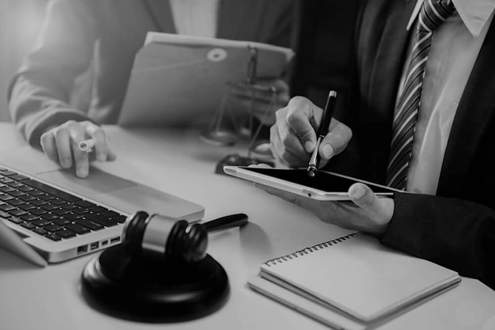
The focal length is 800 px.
(1) What distance is the tablet located at <306, 182> from the camera at? Roughly is fine.
Solution: 86 centimeters.
(2) What distance is the blank notebook page located at <361, 276> from the camera at? Roughly is fine.
Solution: 77 centimeters.
(3) What distance is the black pen located at <322, 132> from the camera at? Roughly is fine.
Solution: 102 centimeters.
(4) What distance is point <237, 100> from the camera at? Roughly is fine.
Solution: 137 centimeters.
(5) What distance is the sound block located at <153, 287> from the camera at? Roughly is fine.
Solution: 69 centimeters.
(6) What distance is point <239, 74> from the camera at? Roughly is fine.
Solution: 129 centimeters.
